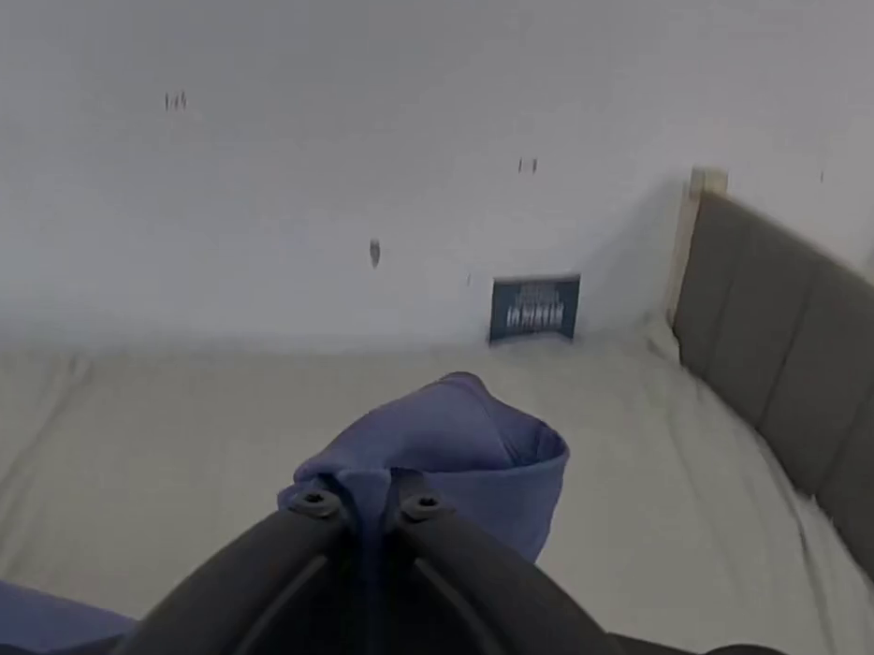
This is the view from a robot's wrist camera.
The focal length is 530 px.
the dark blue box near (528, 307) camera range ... 100.4 centimeters.
